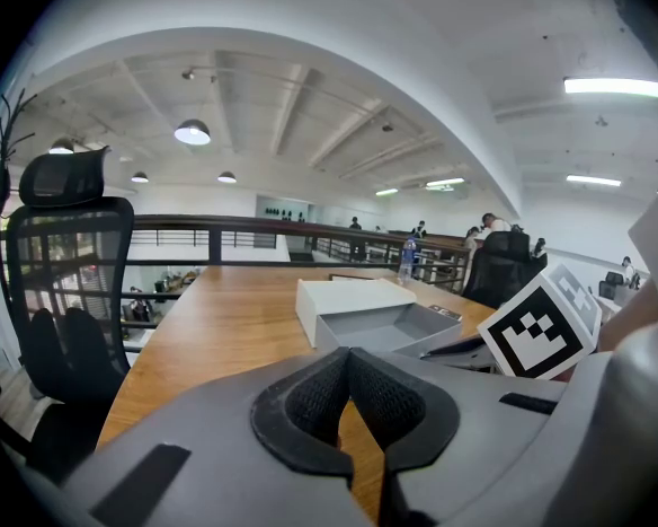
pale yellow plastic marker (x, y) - Not visible.
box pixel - (352, 297)
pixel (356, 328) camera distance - 0.33 meters.
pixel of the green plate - Not in frame.
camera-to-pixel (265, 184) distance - 5.38 meters.
